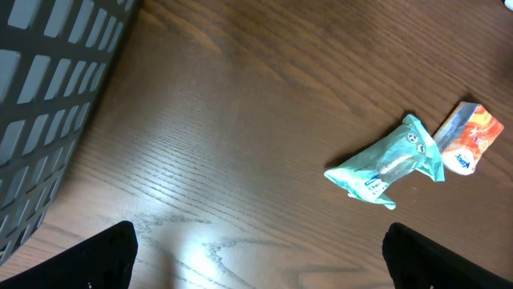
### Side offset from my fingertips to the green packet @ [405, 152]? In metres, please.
Right 0.160 metres.

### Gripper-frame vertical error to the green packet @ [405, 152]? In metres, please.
Down 0.059 metres.

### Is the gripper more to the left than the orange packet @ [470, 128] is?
Yep.

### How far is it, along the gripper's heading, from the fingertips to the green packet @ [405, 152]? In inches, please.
~7.0 inches.

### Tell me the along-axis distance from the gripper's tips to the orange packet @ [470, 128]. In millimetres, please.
~210 millimetres.

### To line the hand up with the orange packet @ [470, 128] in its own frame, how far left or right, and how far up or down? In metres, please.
Right 0.250 metres; down 0.044 metres.

